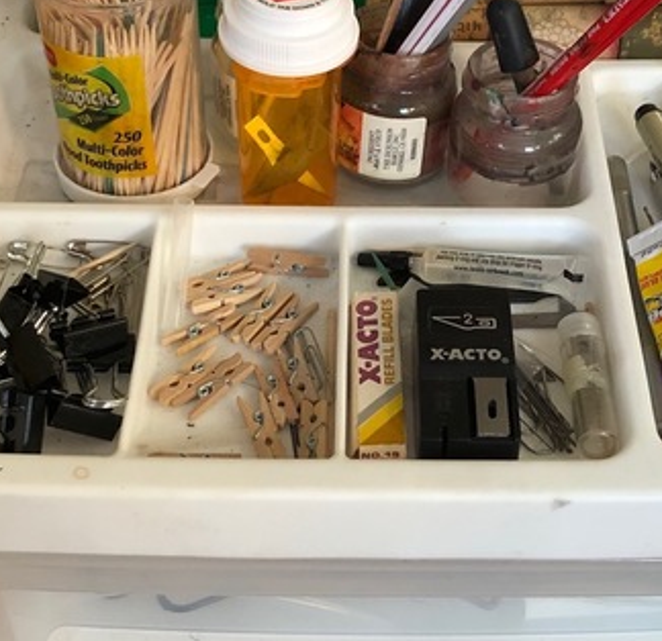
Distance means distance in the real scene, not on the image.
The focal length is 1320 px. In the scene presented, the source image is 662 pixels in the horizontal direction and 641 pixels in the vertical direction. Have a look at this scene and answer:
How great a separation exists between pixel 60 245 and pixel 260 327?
0.37 ft

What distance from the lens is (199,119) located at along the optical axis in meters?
0.67

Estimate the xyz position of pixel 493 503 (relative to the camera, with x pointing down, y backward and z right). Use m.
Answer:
(0.07, -0.54, 0.07)

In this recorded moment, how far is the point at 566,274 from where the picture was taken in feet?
2.13

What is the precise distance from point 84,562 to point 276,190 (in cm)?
21

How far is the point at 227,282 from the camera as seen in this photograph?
0.65 m

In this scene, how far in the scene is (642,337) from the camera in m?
0.63

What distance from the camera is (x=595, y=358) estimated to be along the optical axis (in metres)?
0.61

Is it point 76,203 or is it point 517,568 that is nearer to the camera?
point 517,568

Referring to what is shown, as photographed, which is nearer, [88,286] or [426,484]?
[426,484]

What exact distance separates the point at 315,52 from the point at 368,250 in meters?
0.11

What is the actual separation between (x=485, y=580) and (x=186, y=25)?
301mm

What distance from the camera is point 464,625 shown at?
66 cm

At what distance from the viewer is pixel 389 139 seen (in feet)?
2.19

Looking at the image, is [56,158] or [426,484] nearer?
[426,484]

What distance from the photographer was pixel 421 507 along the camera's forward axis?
540 mm

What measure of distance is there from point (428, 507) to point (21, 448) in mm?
183

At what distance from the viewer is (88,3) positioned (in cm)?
62

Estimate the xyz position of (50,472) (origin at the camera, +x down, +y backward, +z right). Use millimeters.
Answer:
(62, -551, -115)

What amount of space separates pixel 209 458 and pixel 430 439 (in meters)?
0.09

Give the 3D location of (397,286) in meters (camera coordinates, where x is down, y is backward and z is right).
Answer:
(-0.02, -0.65, 0.03)
